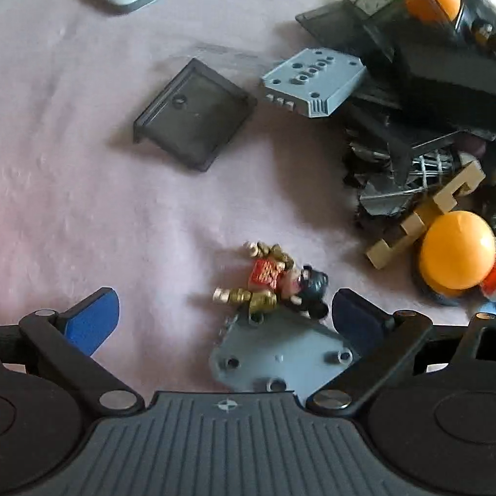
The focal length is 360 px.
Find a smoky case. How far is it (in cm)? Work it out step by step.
Position in the image: (195, 114)
Edge pixels: (160, 91), (226, 145)
Apparent size = √((226 - 160)² + (145 - 91)²) = 85 px
Actual size ≈ 5.1 cm
Depth = focal length × actual size / apparent size = 360 × 5.1 / 85 = 21.6 cm
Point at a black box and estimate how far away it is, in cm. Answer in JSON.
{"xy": [462, 77], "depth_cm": 14.9}
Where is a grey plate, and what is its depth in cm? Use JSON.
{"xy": [277, 359], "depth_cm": 15.4}
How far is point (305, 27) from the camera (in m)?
0.234
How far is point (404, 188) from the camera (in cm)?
16.6
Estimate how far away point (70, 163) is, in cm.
21.3
